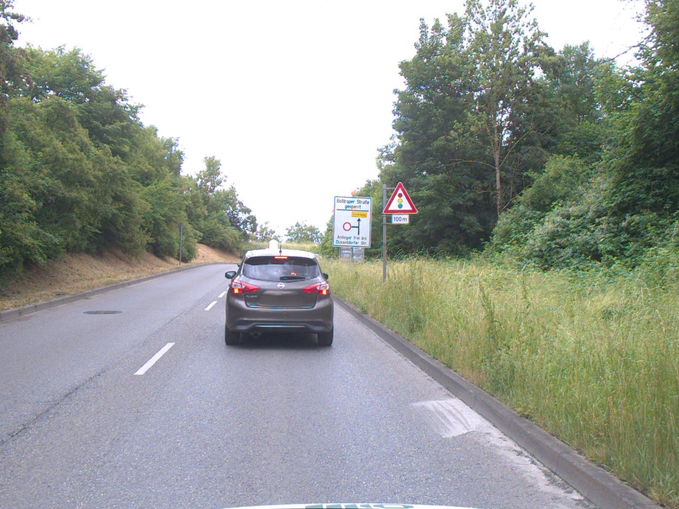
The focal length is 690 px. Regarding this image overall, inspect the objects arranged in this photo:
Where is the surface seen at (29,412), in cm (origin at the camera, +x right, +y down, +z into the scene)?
(-293, 143, 643)

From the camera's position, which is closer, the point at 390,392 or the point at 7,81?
the point at 390,392

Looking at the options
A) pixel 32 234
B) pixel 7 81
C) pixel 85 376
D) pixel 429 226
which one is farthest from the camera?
pixel 429 226

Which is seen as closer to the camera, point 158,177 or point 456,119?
point 456,119

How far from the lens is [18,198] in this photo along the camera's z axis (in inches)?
659

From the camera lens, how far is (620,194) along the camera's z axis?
1969 centimetres

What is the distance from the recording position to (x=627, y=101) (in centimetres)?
2105

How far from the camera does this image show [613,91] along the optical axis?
20607 millimetres

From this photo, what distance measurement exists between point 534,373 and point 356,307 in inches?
452

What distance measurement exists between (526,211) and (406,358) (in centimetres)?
2016

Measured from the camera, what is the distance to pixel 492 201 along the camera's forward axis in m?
38.8

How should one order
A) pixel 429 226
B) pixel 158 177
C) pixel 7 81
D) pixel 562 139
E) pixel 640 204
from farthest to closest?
pixel 158 177 > pixel 562 139 > pixel 429 226 > pixel 640 204 > pixel 7 81

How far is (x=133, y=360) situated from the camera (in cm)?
940

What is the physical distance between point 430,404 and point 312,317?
3838mm

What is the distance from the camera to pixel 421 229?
38.0 m

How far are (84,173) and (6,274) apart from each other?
15.7 feet

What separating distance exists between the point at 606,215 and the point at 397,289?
10.7m

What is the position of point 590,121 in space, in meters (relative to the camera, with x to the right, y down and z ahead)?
(15.34, -7.75, 42.22)

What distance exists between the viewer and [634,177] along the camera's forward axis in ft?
66.6

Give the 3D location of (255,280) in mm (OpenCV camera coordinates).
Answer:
(-1313, 390, 10709)

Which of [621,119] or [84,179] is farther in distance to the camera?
[84,179]

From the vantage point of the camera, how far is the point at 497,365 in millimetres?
7100

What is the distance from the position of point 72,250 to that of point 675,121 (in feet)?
73.6
